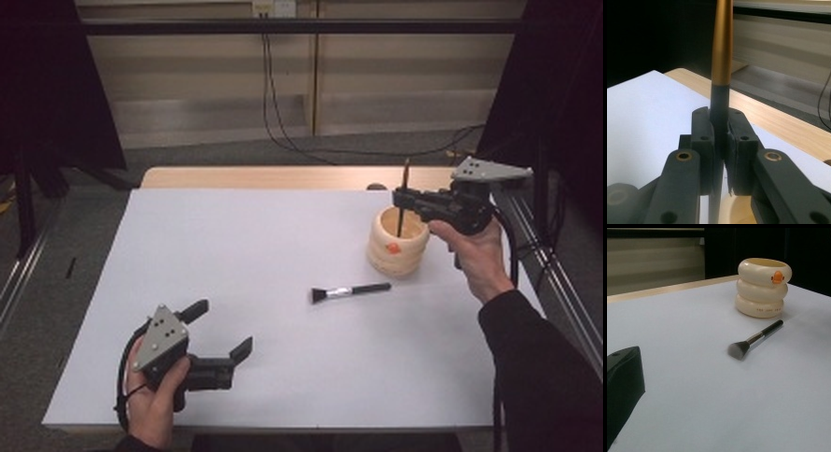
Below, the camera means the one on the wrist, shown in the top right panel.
From where the picture was taken, the upright brush handle at pixel (722, 56) is about 8.1 cm away.
Going straight from the upright brush handle at pixel (722, 56) to pixel (756, 168) covers 4.4 cm.
Relative to the camera, pixel (824, 27) sits at a depth of 122.8 cm.
The real-world distance between pixel (708, 189) and pixel (621, 131) is approximately 36.7 cm.
Looking through the camera, pixel (708, 189) is about 8.1 cm away.
